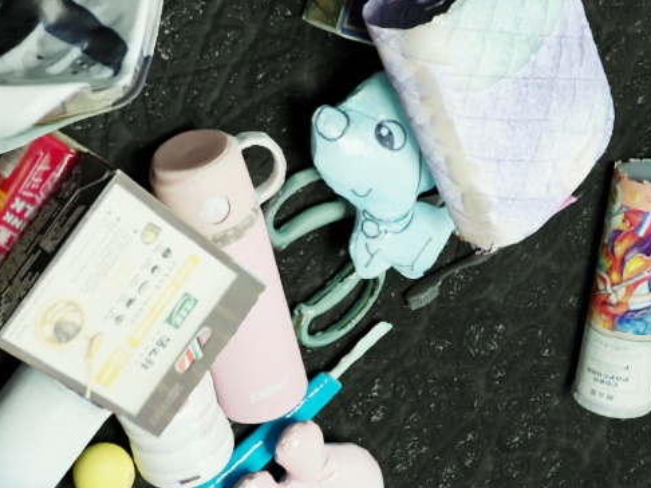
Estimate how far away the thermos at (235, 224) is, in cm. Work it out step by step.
Opposite edges: (213, 130), (242, 423)
True size parallel to the image plane ~ 19.1 cm
Apparent size = sqrt((242 - 213)**2 + (423 - 130)**2) = 294 px
Focal length ~ 1230 px
Distance = focal length * true size / apparent size = 1230 * 19.1 / 294 = 79.9 cm
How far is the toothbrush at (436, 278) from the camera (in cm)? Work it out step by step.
Opposite edges: (406, 306), (574, 194)
True size parallel to the image plane ~ 15.9 cm
Apparent size = sqrt((574 - 406)**2 + (306 - 194)**2) = 202 px
Distance = focal length * true size / apparent size = 1230 * 15.9 / 202 = 96.8 cm
